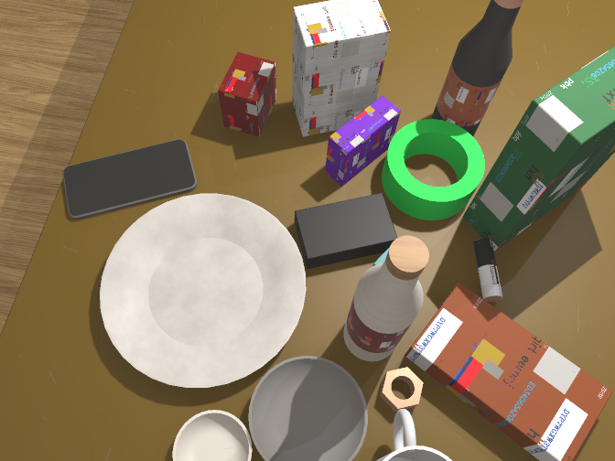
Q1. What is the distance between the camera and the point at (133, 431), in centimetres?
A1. 59.5

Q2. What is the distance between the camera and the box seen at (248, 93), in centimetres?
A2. 69.1

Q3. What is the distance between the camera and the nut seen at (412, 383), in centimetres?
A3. 60.9

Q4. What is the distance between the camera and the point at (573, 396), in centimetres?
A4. 58.4

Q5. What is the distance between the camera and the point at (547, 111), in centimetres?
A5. 50.1

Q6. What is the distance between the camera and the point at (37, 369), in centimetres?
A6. 61.9

